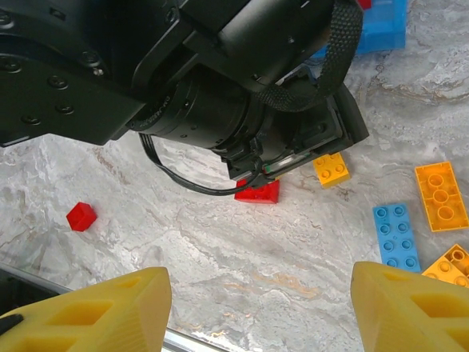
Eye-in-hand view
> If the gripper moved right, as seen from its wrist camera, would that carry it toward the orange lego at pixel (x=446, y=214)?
Yes.
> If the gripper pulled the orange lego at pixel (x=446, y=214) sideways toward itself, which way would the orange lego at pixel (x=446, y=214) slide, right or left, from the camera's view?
Left.
